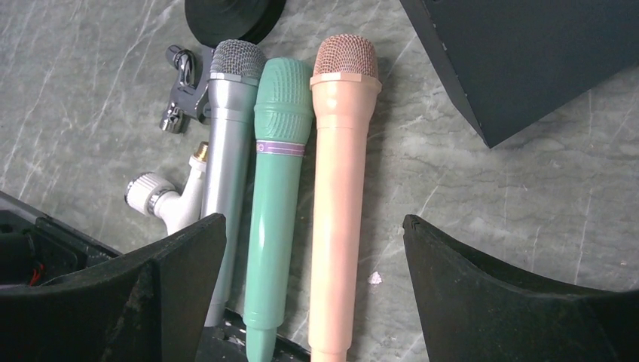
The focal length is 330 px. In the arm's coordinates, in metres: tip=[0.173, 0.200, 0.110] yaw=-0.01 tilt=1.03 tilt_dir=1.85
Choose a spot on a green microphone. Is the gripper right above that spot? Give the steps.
Green microphone: at (285, 115)
Where the gripper would land: (378, 216)
Error right in the picture ≈ -0.055 m
Error up in the picture ≈ 0.071 m
Picture right, in the arm's axes = (cos(yaw), sin(yaw)) = (cos(-0.01), sin(-0.01)) = (1.000, -0.010)
Picture up, in the arm's axes = (-sin(yaw), cos(yaw)) = (0.010, 1.000)
Move = error right × picture right + error up × picture up = -0.055 × (1.000, -0.010) + 0.071 × (0.010, 1.000) = (-0.054, 0.072) m
Target = tip + move = (0.173, 0.200) + (-0.054, 0.072) = (0.119, 0.272) m
Distance to move = √((-0.054)² + 0.072²) = 0.090 m
Lined up (within 0.02 m)? 0.090 ≥ 0.02, so no
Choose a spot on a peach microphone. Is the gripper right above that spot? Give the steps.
Peach microphone: at (344, 83)
Where the gripper would land: (378, 216)
Error right in the picture ≈ -0.006 m
Error up in the picture ≈ 0.085 m
Picture right, in the arm's axes = (cos(yaw), sin(yaw)) = (cos(-0.01), sin(-0.01)) = (1.000, -0.010)
Picture up, in the arm's axes = (-sin(yaw), cos(yaw)) = (0.010, 1.000)
Move = error right × picture right + error up × picture up = -0.006 × (1.000, -0.010) + 0.085 × (0.010, 1.000) = (-0.005, 0.085) m
Target = tip + move = (0.173, 0.200) + (-0.005, 0.085) = (0.168, 0.285) m
Distance to move = √((-0.005)² + 0.085²) = 0.085 m
Lined up (within 0.02 m)? 0.085 ≥ 0.02, so no
